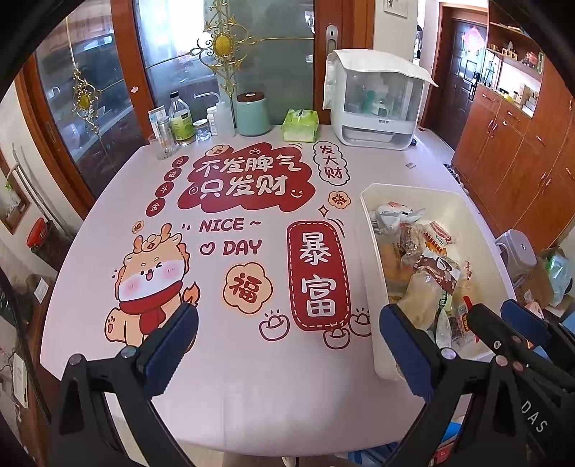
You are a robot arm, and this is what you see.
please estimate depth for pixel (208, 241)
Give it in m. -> 0.40 meters
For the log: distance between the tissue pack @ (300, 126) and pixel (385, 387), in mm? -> 647 millimeters
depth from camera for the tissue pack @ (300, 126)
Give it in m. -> 0.58 meters
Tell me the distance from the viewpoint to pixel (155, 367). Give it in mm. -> 63 millimeters
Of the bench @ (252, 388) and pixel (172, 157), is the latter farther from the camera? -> yes
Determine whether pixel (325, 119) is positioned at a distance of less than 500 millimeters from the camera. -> no
